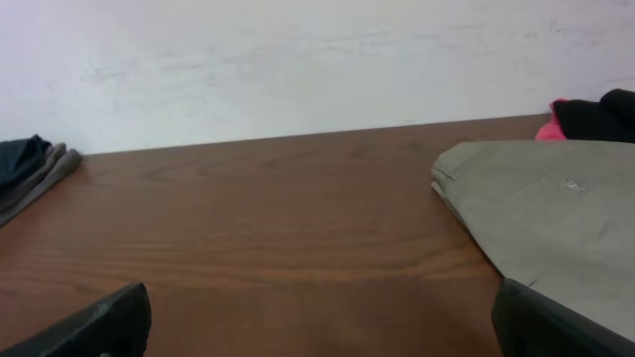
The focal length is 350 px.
The point at 467,48 — depth?
=> 52.1 centimeters.
whats closer to the camera the point at 499,271 or the point at 426,181
=> The point at 499,271.
In this picture, how far from the camera is the point at 524,10?
=> 49.0 centimeters.
Which one is farther, camera-wise: the point at 358,120 or the point at 580,184?
=> The point at 358,120.
Report the point-to-point distance between the point at 378,300 and the point at 524,10.
=> 46.2 centimeters.
Give the depth of the point at 378,300 relative to the camera.
=> 29.6 centimeters.
